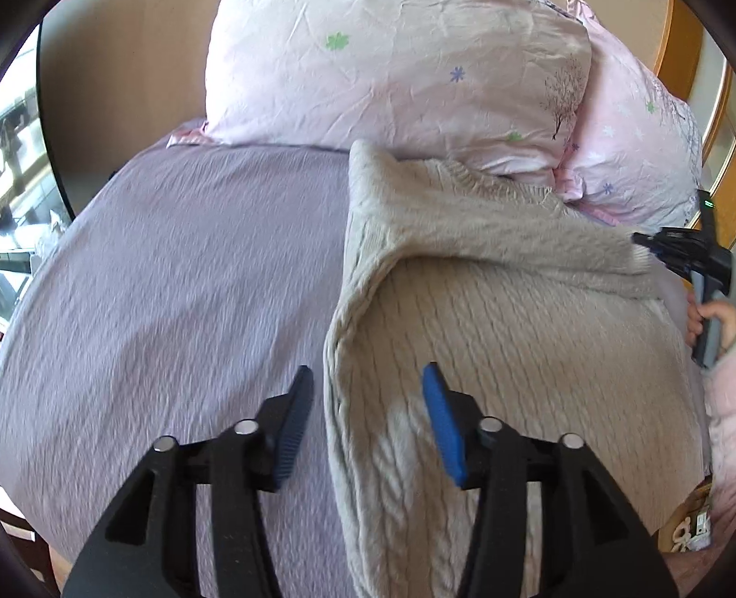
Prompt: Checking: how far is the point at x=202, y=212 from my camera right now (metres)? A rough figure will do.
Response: The range from the camera to the point at x=202, y=212 is 0.21 metres.

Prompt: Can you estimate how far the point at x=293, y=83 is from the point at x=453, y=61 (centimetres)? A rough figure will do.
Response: The point at x=453, y=61 and the point at x=293, y=83 sit about 17 centimetres from each other.

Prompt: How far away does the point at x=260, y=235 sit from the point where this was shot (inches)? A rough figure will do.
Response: The point at x=260, y=235 appears at a camera distance of 8 inches.

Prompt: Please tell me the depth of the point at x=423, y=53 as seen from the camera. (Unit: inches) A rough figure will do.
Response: Measured from the camera, the point at x=423, y=53 is 8 inches away.

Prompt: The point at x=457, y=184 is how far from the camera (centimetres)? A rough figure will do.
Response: The range from the camera to the point at x=457, y=184 is 29 centimetres.

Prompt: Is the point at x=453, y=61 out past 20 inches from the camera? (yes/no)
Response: no

